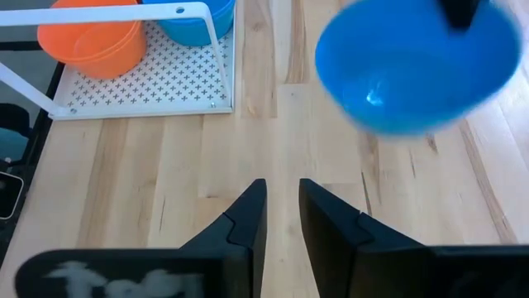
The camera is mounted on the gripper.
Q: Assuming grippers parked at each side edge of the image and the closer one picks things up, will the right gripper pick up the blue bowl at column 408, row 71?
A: Yes
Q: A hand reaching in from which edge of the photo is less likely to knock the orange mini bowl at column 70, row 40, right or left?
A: Right
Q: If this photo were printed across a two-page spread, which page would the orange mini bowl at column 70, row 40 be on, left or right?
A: Left
